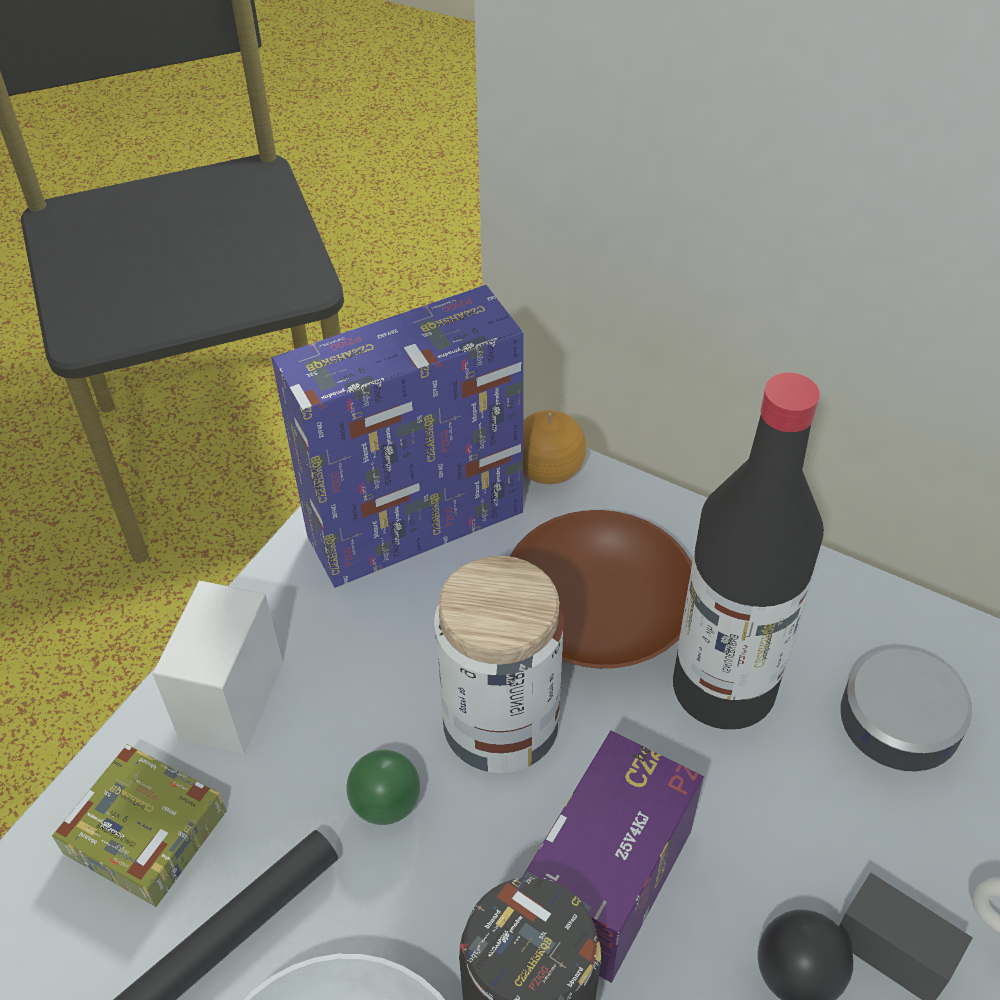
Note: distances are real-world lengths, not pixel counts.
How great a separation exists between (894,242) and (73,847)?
0.720m

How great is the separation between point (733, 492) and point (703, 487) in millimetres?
495

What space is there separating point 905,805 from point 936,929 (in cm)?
11.2

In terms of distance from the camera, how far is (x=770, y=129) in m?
0.940

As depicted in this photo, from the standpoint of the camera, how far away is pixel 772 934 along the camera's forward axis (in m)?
0.764

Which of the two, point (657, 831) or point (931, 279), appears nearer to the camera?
point (657, 831)

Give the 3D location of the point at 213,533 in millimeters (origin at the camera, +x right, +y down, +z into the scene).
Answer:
(-495, 58, 2191)

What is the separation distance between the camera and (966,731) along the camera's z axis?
0.869 m

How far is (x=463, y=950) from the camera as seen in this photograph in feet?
2.272

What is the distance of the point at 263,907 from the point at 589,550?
14.51 inches

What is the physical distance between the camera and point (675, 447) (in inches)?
48.53

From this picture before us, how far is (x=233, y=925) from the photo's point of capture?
31.20 inches

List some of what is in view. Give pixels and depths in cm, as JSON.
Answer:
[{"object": "box", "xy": [140, 824], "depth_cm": 83.3}, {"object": "block", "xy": [903, 938], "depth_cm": 76.4}]

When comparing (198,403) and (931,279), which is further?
(198,403)

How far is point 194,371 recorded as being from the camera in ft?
8.050

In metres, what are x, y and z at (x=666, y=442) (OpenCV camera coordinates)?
(0.162, -0.056, 1.235)

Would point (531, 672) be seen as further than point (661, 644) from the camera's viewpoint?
No

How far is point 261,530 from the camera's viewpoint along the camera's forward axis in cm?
219.4
